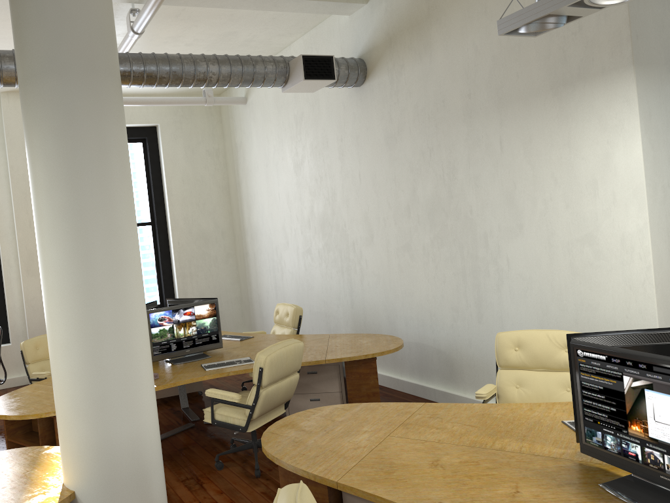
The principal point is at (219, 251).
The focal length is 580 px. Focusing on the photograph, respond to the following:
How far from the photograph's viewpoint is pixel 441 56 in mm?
5460

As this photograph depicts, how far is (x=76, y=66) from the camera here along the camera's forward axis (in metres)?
2.79

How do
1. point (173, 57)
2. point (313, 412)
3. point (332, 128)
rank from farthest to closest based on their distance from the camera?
point (332, 128) → point (173, 57) → point (313, 412)

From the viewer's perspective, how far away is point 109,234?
284cm

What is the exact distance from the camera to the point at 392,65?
6093mm

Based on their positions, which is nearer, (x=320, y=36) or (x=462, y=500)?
(x=462, y=500)

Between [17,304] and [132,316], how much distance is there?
661 cm

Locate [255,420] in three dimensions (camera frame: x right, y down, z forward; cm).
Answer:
(29, 135, 465)

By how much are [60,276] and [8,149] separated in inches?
259

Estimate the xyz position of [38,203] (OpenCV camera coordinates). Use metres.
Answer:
(-0.89, -0.24, 2.85)

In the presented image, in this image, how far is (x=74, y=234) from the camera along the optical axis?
9.13 ft

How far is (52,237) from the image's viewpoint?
2.82m

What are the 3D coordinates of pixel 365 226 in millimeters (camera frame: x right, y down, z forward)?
(1719, -288, 6816)

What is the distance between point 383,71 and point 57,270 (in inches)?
186

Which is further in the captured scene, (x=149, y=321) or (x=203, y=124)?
(x=203, y=124)

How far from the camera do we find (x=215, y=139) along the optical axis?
33.6 ft

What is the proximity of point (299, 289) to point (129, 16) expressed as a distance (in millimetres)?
4421

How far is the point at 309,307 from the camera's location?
8.20m

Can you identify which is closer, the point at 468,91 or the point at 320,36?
the point at 468,91

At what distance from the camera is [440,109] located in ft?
18.2

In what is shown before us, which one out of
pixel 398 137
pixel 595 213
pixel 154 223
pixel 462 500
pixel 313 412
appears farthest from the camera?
pixel 154 223

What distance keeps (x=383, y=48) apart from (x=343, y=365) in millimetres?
3369

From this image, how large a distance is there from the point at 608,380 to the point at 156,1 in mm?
4376
